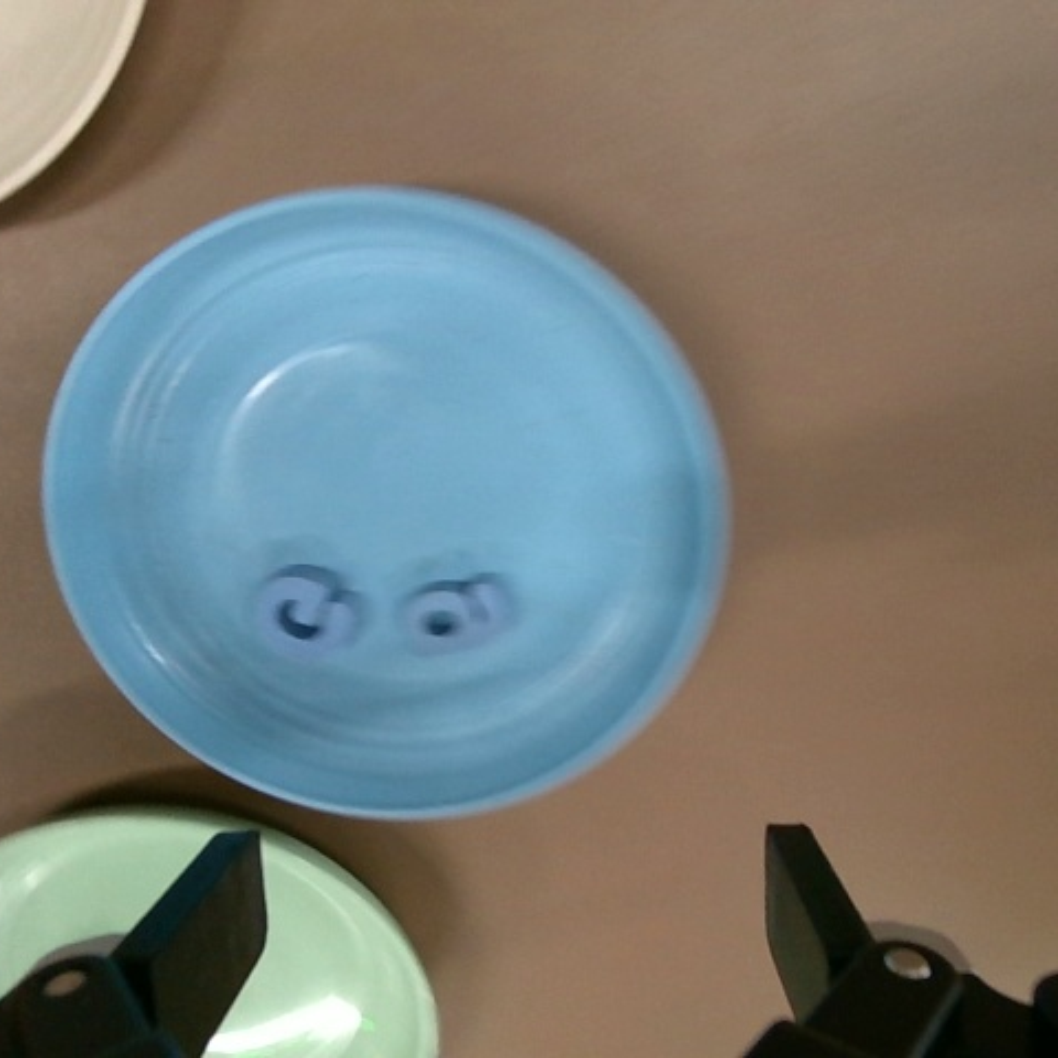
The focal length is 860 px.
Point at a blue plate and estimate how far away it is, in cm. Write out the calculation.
Location: (386, 494)
Edge pixels: (45, 502), (726, 502)
Size in pixels = 726 - 45 = 681 px
Actual size ~ 19.6 cm
Depth = focal length * actual size / size in pixels = 860 * 19.6 / 681 = 24.8 cm
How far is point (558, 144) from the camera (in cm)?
24.1
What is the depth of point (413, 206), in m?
0.221
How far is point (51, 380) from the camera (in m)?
0.257
